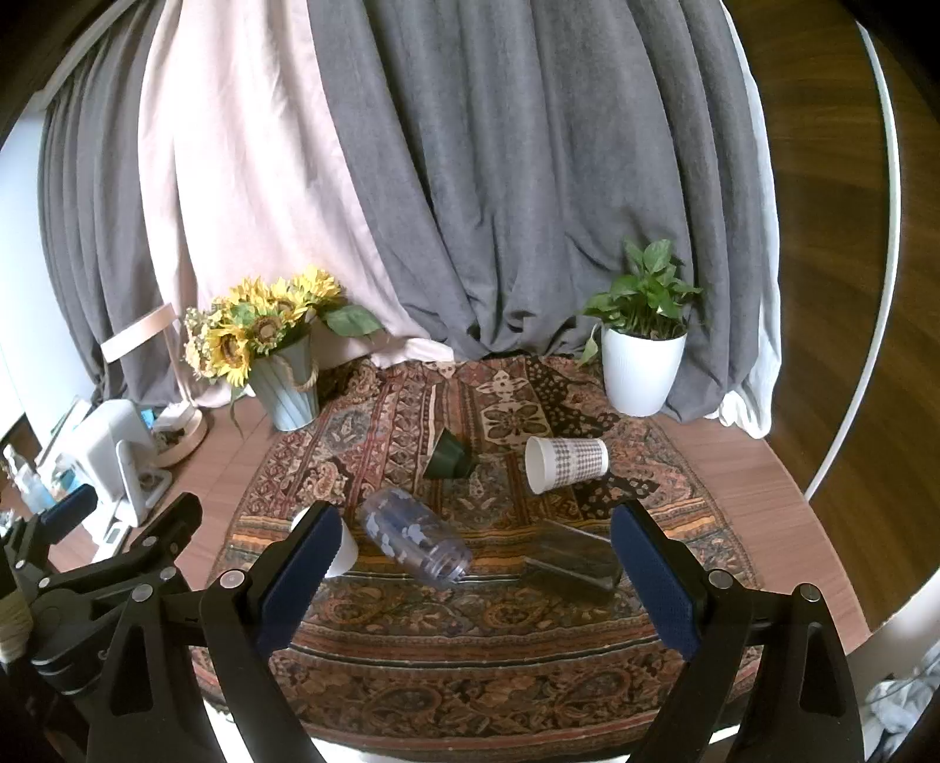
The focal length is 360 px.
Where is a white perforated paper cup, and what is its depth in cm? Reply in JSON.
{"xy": [556, 462], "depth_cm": 41.3}
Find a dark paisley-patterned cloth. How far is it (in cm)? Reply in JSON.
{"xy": [497, 666], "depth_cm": 26.6}
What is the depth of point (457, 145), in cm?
44.7
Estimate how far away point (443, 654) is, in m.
0.279
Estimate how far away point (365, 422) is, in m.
0.606
